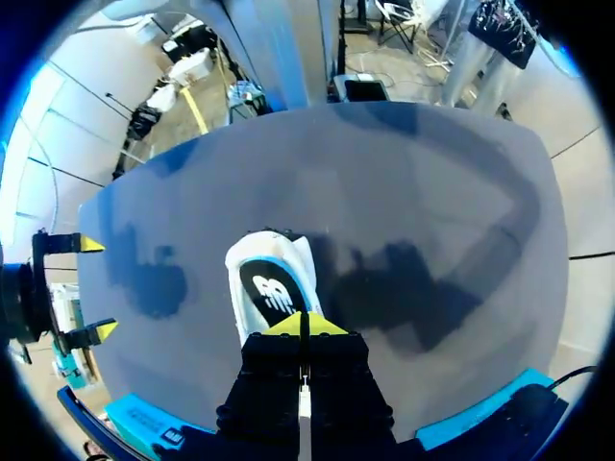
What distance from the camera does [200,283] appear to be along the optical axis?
0.978 ft

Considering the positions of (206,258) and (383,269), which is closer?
(383,269)

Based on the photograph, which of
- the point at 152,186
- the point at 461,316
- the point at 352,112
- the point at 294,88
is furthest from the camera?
the point at 294,88

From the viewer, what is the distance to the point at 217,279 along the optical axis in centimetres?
29.5

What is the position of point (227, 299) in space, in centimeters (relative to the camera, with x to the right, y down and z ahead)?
(-12.2, 10.0, 28.9)

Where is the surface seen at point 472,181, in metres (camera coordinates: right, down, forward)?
(0.292, -0.094, 0.259)

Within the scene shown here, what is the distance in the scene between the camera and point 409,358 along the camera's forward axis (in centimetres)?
24.1

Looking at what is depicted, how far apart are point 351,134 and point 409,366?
1.260ft

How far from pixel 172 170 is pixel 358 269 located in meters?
0.40

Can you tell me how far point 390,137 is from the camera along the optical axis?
0.29 metres

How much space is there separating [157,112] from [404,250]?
2.34m

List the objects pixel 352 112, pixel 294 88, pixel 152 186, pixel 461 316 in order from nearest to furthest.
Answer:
pixel 461 316 < pixel 352 112 < pixel 152 186 < pixel 294 88

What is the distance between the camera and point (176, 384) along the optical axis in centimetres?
28.0

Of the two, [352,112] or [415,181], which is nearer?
[415,181]

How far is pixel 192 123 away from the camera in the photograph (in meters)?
1.31

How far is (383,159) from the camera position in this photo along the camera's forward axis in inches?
11.20

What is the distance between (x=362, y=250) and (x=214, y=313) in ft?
0.82

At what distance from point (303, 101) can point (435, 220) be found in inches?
23.53

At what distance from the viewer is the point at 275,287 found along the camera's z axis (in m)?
0.18

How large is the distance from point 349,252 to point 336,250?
0.02m

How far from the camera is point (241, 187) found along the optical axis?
30.9 centimetres

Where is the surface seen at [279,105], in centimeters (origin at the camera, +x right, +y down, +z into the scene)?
(-10.0, -48.5, 64.2)

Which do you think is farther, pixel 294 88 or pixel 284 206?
pixel 294 88
